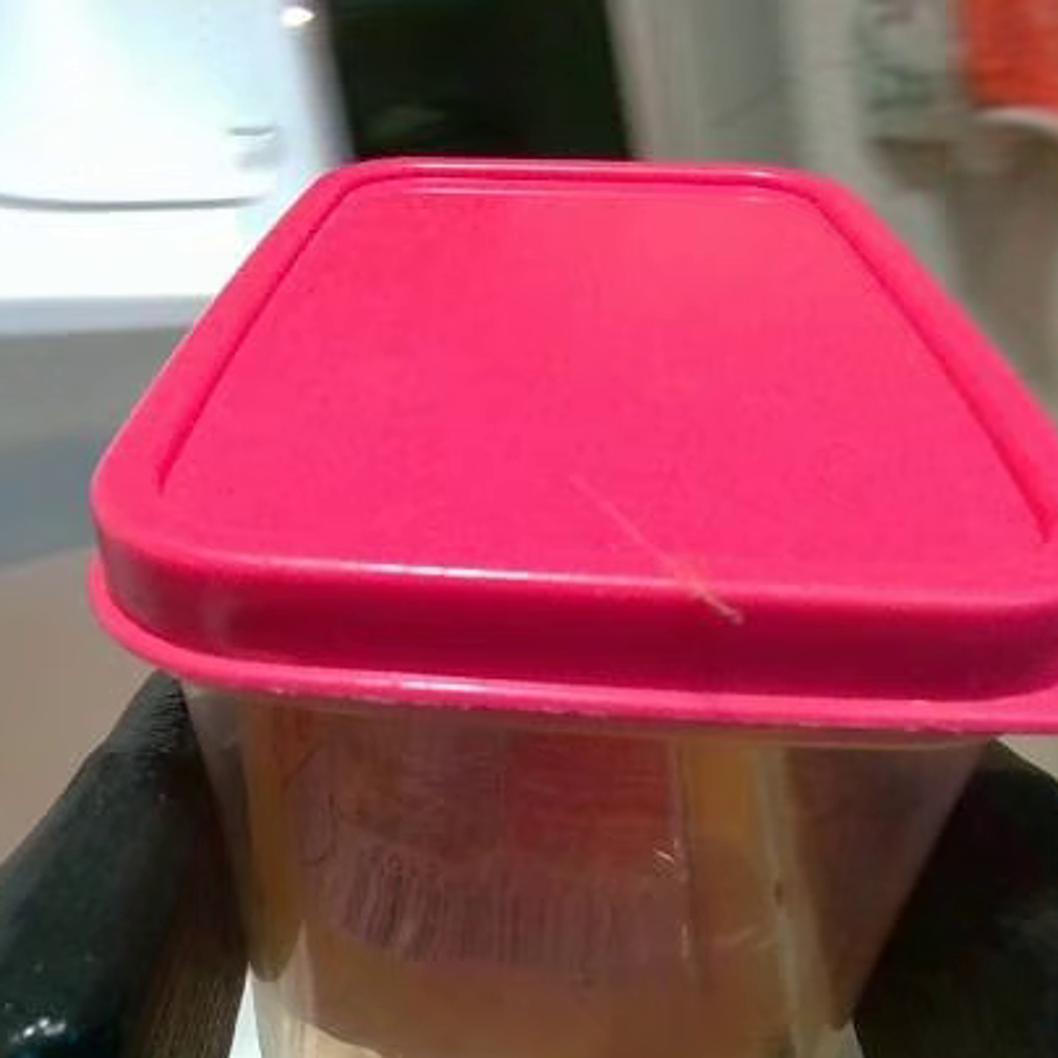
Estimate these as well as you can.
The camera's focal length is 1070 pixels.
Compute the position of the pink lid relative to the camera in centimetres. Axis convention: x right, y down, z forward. (1.1, -1.2, 7.0)
